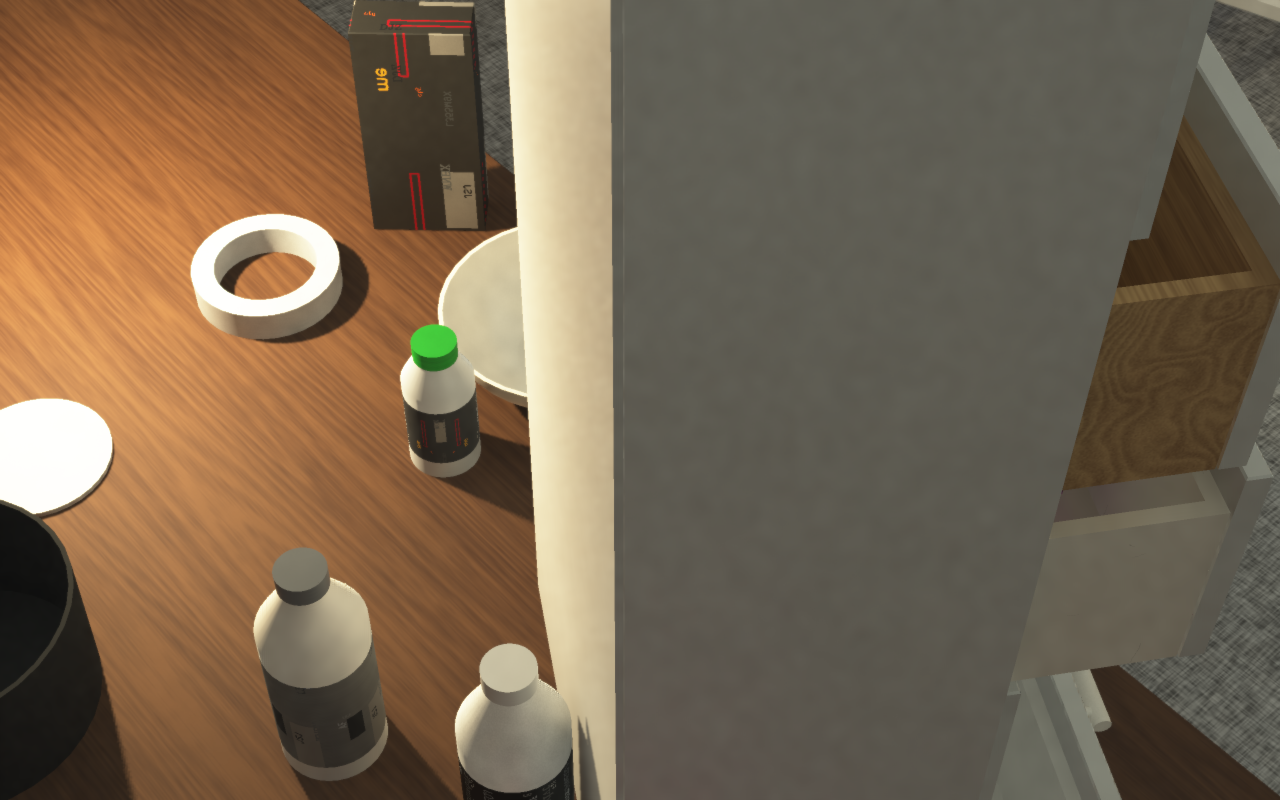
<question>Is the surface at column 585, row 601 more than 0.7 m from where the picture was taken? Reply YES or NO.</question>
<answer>YES</answer>
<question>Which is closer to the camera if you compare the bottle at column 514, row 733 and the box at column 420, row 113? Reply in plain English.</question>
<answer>Closer: the bottle</answer>
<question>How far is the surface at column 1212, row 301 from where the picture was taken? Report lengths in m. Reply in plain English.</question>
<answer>Somewhere near 0.68 m.</answer>
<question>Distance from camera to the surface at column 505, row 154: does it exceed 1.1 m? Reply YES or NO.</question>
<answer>YES</answer>
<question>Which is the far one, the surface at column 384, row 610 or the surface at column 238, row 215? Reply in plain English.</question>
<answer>The surface at column 238, row 215, by depth.</answer>
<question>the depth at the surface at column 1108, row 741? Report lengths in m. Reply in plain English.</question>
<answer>Estimated at 1.15 m.</answer>
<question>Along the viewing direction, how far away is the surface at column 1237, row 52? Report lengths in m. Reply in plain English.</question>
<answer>I'd estimate 2.93 m.</answer>
